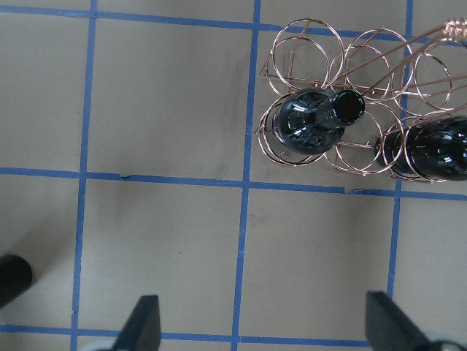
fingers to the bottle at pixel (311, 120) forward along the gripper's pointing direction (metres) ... 0.175
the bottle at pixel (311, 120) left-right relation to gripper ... right
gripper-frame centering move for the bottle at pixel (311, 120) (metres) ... right 0.061 and up 0.092
